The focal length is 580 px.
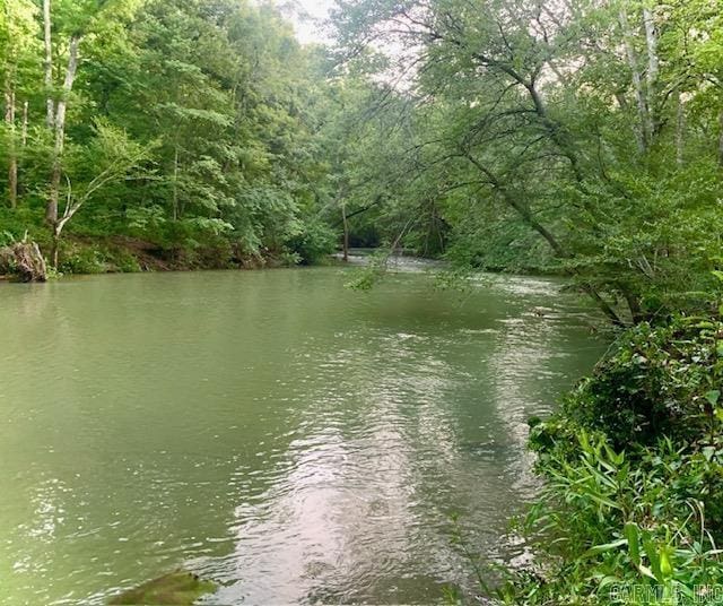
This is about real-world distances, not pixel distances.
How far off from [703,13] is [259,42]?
2192cm

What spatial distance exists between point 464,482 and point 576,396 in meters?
1.12

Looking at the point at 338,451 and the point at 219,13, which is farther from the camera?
the point at 219,13

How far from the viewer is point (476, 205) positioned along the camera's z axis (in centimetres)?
977

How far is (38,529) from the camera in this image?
3242mm

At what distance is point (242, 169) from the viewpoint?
25.8 m

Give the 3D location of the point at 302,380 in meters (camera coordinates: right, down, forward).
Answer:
(-0.68, 0.89, 6.73)

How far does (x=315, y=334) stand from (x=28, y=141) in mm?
13476

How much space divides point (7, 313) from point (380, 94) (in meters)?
7.71

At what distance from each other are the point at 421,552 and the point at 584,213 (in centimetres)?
532

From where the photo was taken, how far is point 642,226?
268 inches

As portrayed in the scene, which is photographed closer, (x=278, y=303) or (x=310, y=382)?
(x=310, y=382)

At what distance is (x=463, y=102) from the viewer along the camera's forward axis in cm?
927

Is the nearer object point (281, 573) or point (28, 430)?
point (281, 573)

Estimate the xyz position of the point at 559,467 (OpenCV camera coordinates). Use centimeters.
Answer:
(100, 83, 294)

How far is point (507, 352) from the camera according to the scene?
27.8 ft

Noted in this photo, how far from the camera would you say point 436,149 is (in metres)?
9.57

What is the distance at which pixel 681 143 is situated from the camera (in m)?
9.21

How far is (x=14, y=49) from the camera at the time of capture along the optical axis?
17766 millimetres

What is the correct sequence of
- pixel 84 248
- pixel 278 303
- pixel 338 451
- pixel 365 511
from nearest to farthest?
pixel 365 511, pixel 338 451, pixel 278 303, pixel 84 248

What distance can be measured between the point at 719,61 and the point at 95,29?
1815cm

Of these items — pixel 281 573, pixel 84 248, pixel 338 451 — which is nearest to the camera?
pixel 281 573

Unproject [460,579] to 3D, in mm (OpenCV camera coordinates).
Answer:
(488, 1363, 2887)
